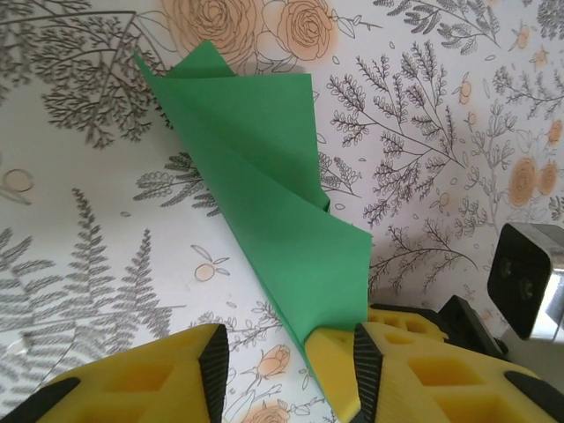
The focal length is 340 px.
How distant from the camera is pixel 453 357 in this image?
0.070 m

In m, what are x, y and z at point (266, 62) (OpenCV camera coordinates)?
(-0.008, -0.063, 0.144)

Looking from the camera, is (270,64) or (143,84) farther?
(270,64)

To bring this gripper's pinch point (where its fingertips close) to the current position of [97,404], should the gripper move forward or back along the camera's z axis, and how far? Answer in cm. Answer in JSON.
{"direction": "back", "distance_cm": 3.6}

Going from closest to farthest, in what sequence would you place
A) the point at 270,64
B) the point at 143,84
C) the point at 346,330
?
the point at 143,84
the point at 270,64
the point at 346,330

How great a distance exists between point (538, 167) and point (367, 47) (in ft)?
0.671

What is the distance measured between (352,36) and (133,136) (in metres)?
0.111

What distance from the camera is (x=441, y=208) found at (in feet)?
0.731

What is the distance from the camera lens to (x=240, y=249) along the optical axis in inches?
6.09

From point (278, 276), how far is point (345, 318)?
4.1 centimetres

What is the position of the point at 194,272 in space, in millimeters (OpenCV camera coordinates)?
(-39, 26, 146)

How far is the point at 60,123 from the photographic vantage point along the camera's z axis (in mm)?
112

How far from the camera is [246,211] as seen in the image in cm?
13.1

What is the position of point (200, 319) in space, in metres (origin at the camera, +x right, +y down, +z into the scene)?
(-0.037, 0.047, 0.151)

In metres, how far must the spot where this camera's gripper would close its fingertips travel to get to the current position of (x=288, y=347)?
0.094

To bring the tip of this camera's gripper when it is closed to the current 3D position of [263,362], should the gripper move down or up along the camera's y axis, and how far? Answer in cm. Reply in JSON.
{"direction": "down", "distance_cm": 4.2}

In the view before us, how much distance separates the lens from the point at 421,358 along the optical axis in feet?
0.230

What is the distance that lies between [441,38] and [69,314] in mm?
227

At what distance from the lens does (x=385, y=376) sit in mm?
67

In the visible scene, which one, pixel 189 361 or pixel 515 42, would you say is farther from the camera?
pixel 515 42

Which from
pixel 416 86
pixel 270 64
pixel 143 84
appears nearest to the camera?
pixel 143 84

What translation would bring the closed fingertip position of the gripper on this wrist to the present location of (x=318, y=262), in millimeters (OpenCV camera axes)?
(12, -14, 49)

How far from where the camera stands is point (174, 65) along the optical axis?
0.414ft

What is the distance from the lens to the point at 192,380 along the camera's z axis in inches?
2.51

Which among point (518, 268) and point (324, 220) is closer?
point (324, 220)

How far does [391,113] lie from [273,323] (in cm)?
12.7

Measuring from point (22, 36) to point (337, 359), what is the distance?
0.165m
